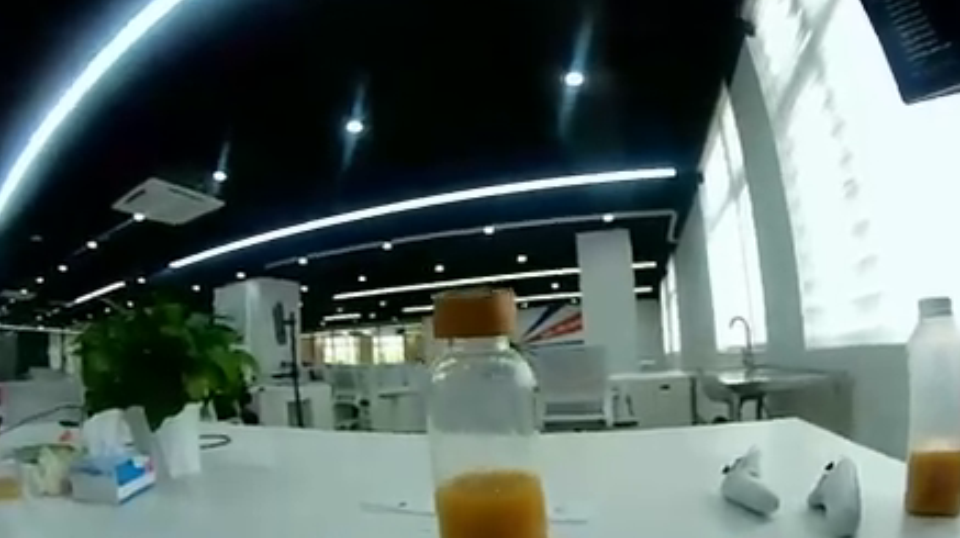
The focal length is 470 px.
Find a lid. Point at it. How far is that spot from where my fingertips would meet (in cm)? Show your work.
Where the fingertips would meet: pixel (587, 521), depth ≈ 12.8 cm
Lid: pixel (466, 315), depth ≈ 24.8 cm
Ahead = object depth − fingertip depth = 24.8 − 12.8 = 12.0 cm
Right of the fingertips ≈ -5.5 cm
Down from the fingertips ≈ -6.4 cm
Straight-line distance = √(ahead² + right² + down²) = √(12.0² + (-5.5)² + (-6.4)²) = 14.7 cm
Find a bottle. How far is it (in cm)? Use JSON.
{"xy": [490, 501], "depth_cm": 23.6}
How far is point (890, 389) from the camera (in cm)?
115.7
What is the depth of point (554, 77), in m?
2.979
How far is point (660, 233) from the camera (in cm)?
501.2
